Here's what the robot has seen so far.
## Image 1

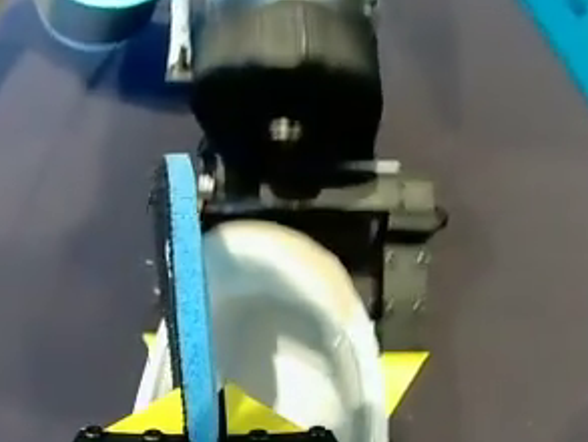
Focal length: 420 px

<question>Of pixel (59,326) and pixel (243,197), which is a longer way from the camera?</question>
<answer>pixel (59,326)</answer>
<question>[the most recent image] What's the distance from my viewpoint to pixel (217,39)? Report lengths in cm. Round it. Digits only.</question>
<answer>13</answer>
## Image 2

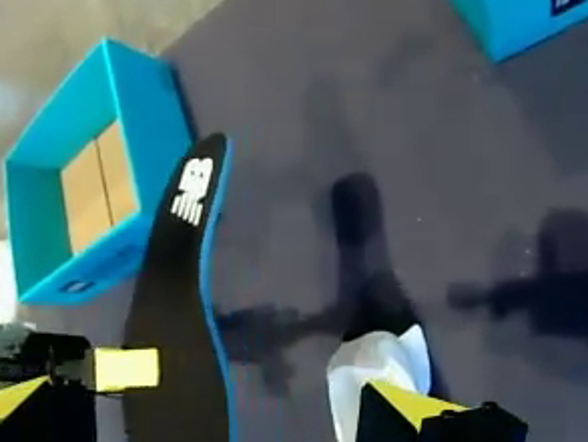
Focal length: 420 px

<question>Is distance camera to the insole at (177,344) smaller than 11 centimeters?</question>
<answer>No</answer>
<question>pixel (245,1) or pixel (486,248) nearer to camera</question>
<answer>pixel (486,248)</answer>
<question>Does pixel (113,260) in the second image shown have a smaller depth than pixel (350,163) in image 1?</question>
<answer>No</answer>
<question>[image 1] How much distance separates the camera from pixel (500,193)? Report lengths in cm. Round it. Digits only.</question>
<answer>24</answer>
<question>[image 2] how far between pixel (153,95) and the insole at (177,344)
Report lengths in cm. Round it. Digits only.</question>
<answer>46</answer>
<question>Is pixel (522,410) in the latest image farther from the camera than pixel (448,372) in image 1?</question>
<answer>Yes</answer>
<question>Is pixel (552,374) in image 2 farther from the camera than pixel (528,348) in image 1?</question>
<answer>Yes</answer>
